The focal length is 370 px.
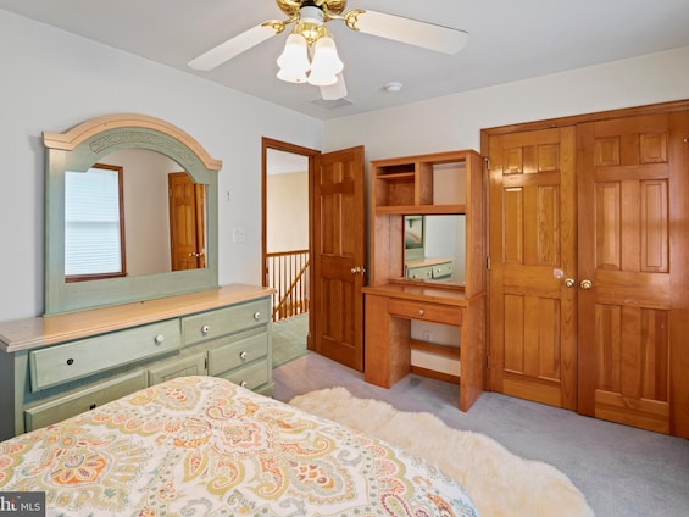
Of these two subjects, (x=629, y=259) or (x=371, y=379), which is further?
(x=371, y=379)

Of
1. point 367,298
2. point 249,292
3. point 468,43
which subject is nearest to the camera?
point 468,43

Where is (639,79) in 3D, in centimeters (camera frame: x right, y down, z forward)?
(198, -120, 248)

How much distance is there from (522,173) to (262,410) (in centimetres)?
261

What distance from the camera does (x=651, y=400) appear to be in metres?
2.48

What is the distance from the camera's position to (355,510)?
2.80ft

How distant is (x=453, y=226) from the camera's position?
318cm

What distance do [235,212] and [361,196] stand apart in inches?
44.3

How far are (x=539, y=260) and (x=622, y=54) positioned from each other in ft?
4.80

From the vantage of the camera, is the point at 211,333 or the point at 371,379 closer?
the point at 211,333

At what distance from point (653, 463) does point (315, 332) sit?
2897 millimetres

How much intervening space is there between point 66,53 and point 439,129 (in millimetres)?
2697

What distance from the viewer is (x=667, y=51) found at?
238 centimetres

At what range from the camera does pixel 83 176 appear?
2262 millimetres

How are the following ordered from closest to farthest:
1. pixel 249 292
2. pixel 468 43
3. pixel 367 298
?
pixel 468 43 < pixel 249 292 < pixel 367 298

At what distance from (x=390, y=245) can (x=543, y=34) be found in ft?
6.43

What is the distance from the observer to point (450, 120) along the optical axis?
324 centimetres

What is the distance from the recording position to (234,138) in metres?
3.17

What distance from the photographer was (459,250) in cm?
312

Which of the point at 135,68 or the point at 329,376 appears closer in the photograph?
the point at 135,68

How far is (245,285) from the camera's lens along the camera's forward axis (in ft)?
10.1

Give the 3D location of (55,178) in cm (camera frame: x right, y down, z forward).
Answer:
(-162, -45, 213)

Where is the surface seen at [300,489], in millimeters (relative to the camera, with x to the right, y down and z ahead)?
(-107, 567, 920)
